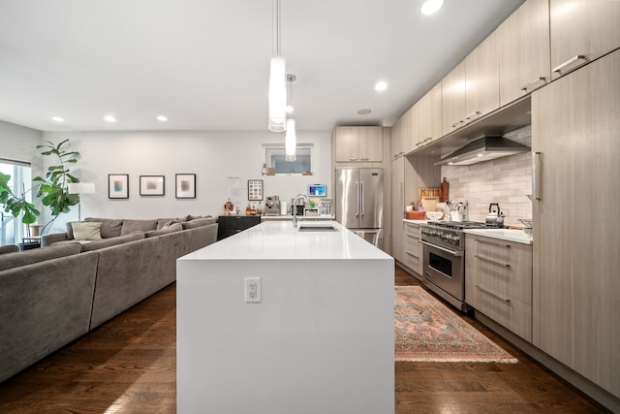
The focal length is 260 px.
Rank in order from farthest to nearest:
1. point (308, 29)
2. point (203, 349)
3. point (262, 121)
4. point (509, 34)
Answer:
point (262, 121) → point (308, 29) → point (509, 34) → point (203, 349)

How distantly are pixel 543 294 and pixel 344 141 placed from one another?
3.80 m

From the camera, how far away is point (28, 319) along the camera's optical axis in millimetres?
1663

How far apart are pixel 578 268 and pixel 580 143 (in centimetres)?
71

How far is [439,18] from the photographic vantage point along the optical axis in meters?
2.25

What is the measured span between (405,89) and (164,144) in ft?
16.6

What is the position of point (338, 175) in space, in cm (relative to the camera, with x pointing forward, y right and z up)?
(482, 54, 60)

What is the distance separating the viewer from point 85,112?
14.9 feet

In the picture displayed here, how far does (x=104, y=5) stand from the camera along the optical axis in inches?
82.0

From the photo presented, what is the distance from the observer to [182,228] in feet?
12.9

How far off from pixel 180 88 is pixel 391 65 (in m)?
2.86

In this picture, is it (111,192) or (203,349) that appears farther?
(111,192)

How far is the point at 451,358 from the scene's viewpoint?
6.09 feet

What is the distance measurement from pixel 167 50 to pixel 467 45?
3125mm

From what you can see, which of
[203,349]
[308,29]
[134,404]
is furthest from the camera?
[308,29]

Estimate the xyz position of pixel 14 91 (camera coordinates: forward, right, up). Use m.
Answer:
(3.68, -4.24, 1.65)

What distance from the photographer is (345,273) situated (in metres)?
1.15

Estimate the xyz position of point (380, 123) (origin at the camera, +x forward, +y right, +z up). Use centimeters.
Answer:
(516, 141, 168)

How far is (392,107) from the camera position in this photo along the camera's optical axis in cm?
433

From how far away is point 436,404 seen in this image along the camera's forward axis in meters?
1.44

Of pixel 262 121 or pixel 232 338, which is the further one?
pixel 262 121

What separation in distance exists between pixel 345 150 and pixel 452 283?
9.79 feet

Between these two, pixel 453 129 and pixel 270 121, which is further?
pixel 453 129
